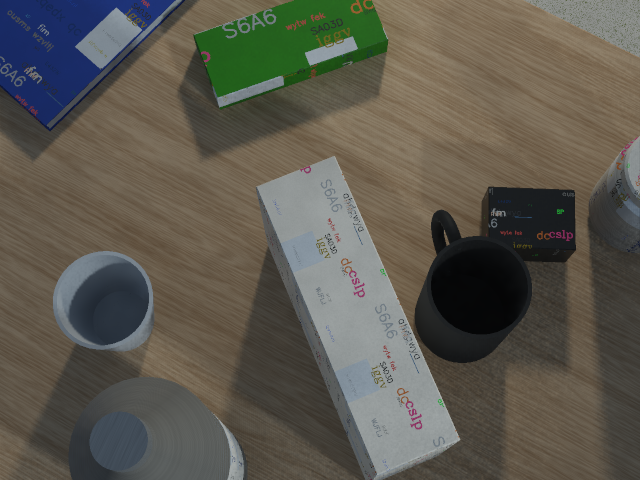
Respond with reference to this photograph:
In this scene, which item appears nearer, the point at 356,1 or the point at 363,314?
the point at 363,314

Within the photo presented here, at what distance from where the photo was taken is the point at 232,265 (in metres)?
0.902

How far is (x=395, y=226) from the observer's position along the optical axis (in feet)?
2.983

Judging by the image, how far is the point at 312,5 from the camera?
3.067 feet

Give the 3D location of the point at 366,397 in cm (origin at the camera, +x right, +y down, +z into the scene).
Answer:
(3.1, 10.4, 71.4)

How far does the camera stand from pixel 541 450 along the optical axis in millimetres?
860

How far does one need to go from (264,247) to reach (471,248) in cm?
18.5

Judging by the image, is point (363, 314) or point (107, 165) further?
point (107, 165)

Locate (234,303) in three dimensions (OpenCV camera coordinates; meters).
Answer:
(-0.070, 0.052, 0.893)

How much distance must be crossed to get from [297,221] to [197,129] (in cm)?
22.4

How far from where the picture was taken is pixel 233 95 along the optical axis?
919mm

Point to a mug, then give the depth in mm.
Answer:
(470, 294), 890 mm

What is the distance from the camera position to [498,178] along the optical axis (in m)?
0.920

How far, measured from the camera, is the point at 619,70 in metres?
0.945

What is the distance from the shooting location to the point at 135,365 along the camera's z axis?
0.880 m

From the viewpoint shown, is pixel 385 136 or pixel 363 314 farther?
pixel 385 136

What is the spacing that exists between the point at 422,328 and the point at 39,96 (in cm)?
38.0

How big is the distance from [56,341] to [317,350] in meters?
0.230

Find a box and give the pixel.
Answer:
[354, 321]
